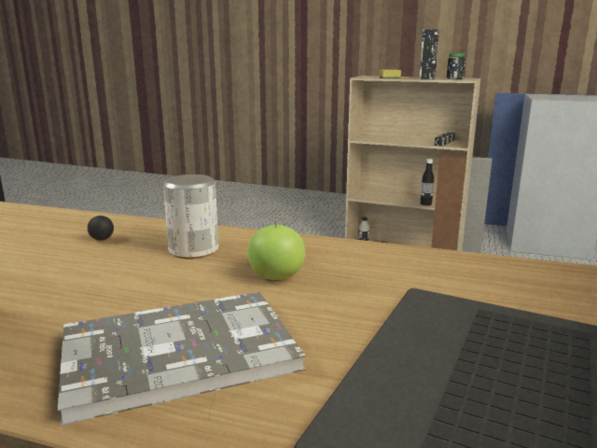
Prompt: distance from the book seen at (171, 355) to the can seen at (191, 216), in millimeters?
Response: 278 millimetres

Prompt: So how far away from us is the book seen at (171, 355) in this picture, in millimeters?
Response: 495 millimetres

Prompt: need distance the laptop seen at (465, 381) to the ball seen at (100, 228)
[millimeters]
Response: 588 millimetres

Prompt: How far are pixel (260, 329) and pixel (234, 256) from each other, in millimeters?
Response: 244 millimetres

Prompt: Distance between pixel (229, 362) and pixel (443, 317) please
[millimeters]
Response: 240 millimetres

